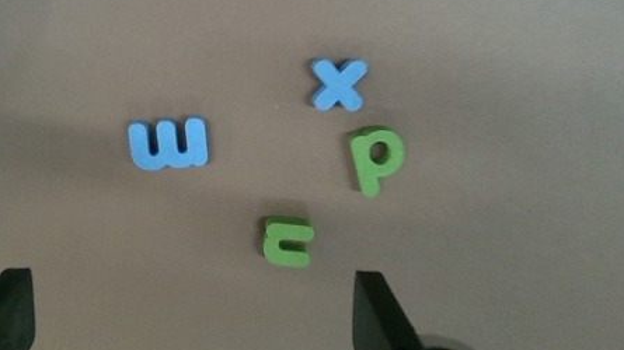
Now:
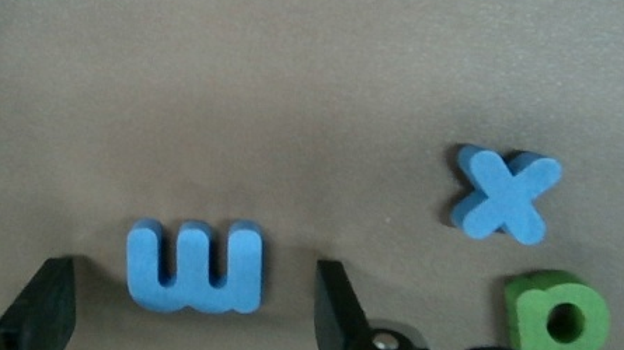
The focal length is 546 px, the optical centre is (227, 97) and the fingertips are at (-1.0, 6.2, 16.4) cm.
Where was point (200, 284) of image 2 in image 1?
[172, 152]
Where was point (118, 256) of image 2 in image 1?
[124, 142]
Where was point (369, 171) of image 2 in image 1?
[262, 79]
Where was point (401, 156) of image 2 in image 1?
[279, 68]
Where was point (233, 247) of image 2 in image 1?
[188, 129]
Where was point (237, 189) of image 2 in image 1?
[188, 97]
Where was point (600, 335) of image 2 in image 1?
[400, 157]
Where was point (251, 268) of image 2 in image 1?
[200, 140]
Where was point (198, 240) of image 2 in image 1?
[168, 127]
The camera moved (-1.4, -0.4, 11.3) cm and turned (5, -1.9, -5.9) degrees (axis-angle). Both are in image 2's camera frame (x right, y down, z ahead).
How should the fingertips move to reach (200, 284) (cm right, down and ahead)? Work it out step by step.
Same point in image 1: (172, 152)
Lens distortion: small
Without the rotation = (172, 152) rotated by (-5, 1.9, 5.9) degrees = (182, 195)
Disparity in y = 195 - 284 = -89 px
Pixels from centre = 195 - 97 = 98 px
Depth = (focal length · move down - pixels from centre · move ahead) / disparity = (546 · (-0.4) - 98 · 11.3) / (-89) = (-218.4 - 1107.4) / (-89) = -1325.8 / (-89) = 14.9 cm
Right of the camera = (x - centre x) · depth / focal length = (200 - 227) · 14.9 / 546 = -0.7 cm
Down from the camera = (y - centre y) · depth / focal length = (284 - 97) · 14.9 / 546 = 5.1 cm
From the fingertips = (right, down, depth) - fingertips = (-0.7, 5.1, 14.9) - (-1.0, 6.2, 16.4) = (0.3, -1.1, -1.5) cm
Between the fingers? maybe
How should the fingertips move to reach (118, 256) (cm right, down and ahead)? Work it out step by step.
Same point in image 1: (124, 142)
Lens distortion: small
Without the rotation = (124, 142) rotated by (-5, 1.9, 5.9) degrees = (135, 180)
Disparity in y = 180 - 256 = -76 px
Pixels from centre = 180 - 97 = 83 px
Depth = (focal length · move down - pixels from centre · move ahead) / disparity = (546 · (-0.4) - 83 · 11.3) / (-76) = (-218.4 - 937.9) / (-76) = -1156.3 / (-76) = 15.2 cm
Right of the camera = (x - centre x) · depth / focal length = (118 - 227) · 15.2 / 546 = -3.0 cm
Down from the camera = (y - centre y) · depth / focal length = (256 - 97) · 15.2 / 546 = 4.4 cm
From the fingertips = (right, down, depth) - fingertips = (-3.0, 4.4, 15.2) - (-1.0, 6.2, 16.4) = (-2.0, -1.8, -1.2) cm
Between the fingers? no
